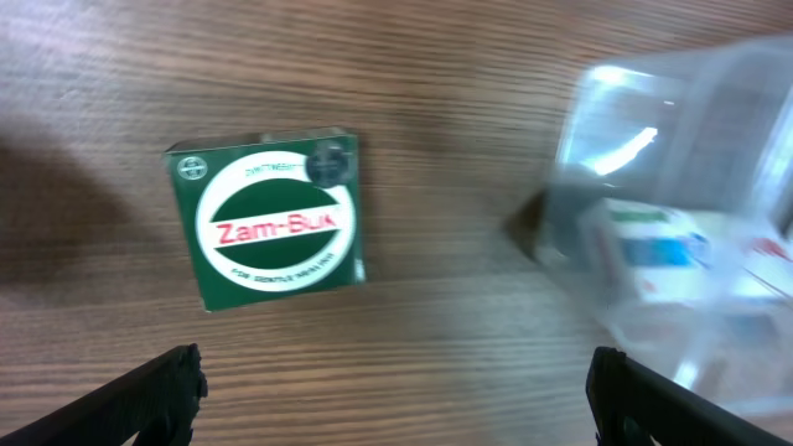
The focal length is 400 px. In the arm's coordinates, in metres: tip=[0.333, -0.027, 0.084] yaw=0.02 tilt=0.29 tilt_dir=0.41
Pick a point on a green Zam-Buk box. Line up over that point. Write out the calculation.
Green Zam-Buk box: at (265, 185)
Going straight down, the gripper lands at: (348, 248)
Error right in the image ≈ -0.028 m
Error up in the image ≈ 0.029 m
Image right, in the arm's axes = (cos(yaw), sin(yaw)) = (cos(0.02), sin(0.02)) = (1.000, 0.020)
Image up, in the arm's axes = (-sin(yaw), cos(yaw)) = (-0.020, 1.000)
Move = error right * image right + error up * image up = -0.028 * (1.000, 0.020) + 0.029 * (-0.020, 1.000) = (-0.029, 0.028) m
Goal = tip + move = (0.333, -0.027) + (-0.029, 0.028) = (0.304, 0.001) m
Length of the move = sqrt((-0.029)^2 + 0.028^2) = 0.040 m
Lined up to begin with (within 0.02 m)? 0.040 >= 0.02, so no
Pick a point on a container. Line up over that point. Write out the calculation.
Container: at (667, 196)
Going straight down, the gripper lands at: (348, 248)
Error right in the image ≈ 0.190 m
Error up in the image ≈ 0.002 m
Image right, in the arm's axes = (cos(yaw), sin(yaw)) = (cos(0.02), sin(0.02)) = (1.000, 0.020)
Image up, in the arm's axes = (-sin(yaw), cos(yaw)) = (-0.020, 1.000)
Move = error right * image right + error up * image up = 0.190 * (1.000, 0.020) + 0.002 * (-0.020, 1.000) = (0.190, 0.006) m
Goal = tip + move = (0.333, -0.027) + (0.190, 0.006) = (0.523, -0.021) m
Length of the move = sqrt(0.190^2 + 0.006^2) = 0.190 m
Lined up to begin with (within 0.02 m)? 0.190 >= 0.02, so no
